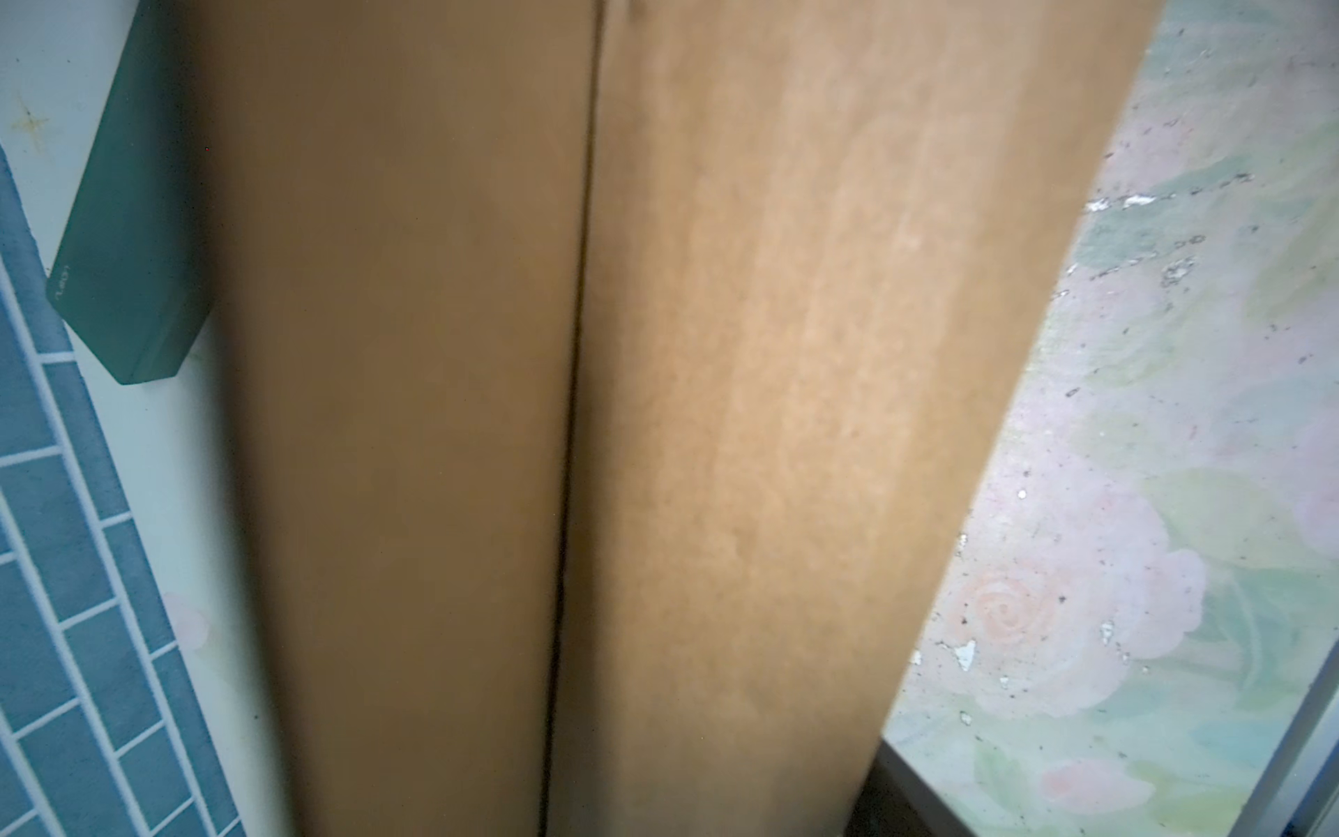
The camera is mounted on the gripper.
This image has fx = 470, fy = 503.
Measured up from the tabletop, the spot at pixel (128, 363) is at 25 mm.
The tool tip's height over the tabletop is 149 mm.
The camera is 219 mm above the tabletop.
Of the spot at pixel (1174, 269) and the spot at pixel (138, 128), the spot at pixel (138, 128) is higher.
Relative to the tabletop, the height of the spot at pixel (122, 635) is 15 mm.
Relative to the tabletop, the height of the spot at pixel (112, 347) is 26 mm.
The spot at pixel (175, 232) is 23 mm above the tabletop.
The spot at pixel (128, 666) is 20 mm above the tabletop.
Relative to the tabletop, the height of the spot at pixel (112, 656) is 26 mm.
